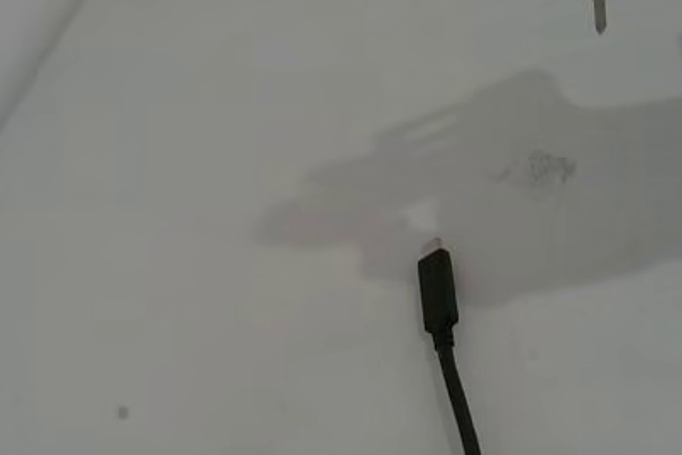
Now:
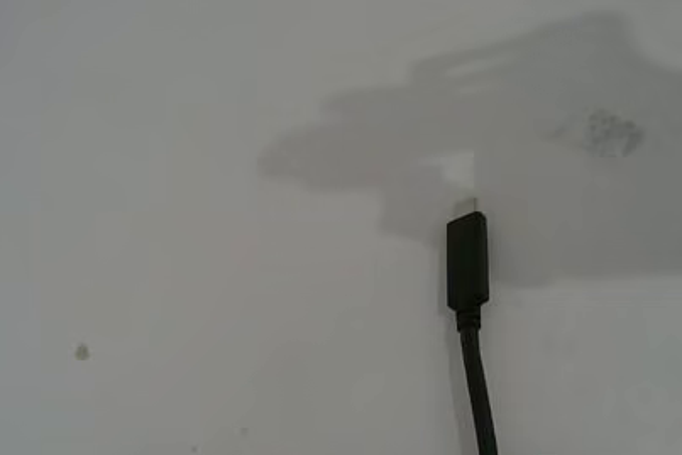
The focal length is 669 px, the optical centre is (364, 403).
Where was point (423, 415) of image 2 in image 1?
[417, 426]
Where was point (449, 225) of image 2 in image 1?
[419, 263]
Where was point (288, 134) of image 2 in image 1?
[278, 206]
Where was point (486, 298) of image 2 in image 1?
[456, 319]
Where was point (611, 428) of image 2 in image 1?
[575, 415]
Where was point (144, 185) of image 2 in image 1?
[162, 265]
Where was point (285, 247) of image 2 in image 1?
[285, 301]
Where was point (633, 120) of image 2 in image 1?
[565, 156]
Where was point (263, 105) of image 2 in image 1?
[254, 185]
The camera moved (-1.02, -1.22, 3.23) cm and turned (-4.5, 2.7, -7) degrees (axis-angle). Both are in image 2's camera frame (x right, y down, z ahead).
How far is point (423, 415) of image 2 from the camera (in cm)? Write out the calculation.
Match in image 1: (417, 426)
Lens distortion: small
With the camera's turn undone = (417, 426) rotated by (4.5, -2.7, 7) degrees = (385, 378)
Shift in x = 385 - 423 = -38 px
Pixels from centre = 385 - 364 = 21 px
Depth = (focal length * move right - pixels from centre * move ahead) / shift = (669 * (-1.02) - 21 * 3.23) / (-38) = (-682.38 - 67.83) / (-38) = -750.21 / (-38) = 19.7 cm
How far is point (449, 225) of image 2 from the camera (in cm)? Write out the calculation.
Match in image 1: (419, 263)
Lens distortion: small
With the camera's turn undone = (419, 263) rotated by (4.5, -2.7, 7) degrees = (408, 214)
Shift in x = 408 - 449 = -41 px
Pixels from centre = 408 - 364 = 44 px
Depth = (focal length * move right - pixels from centre * move ahead) / shift = (669 * (-1.02) - 44 * 3.23) / (-41) = (-682.38 - 142.12) / (-41) = -824.5 / (-41) = 20.1 cm
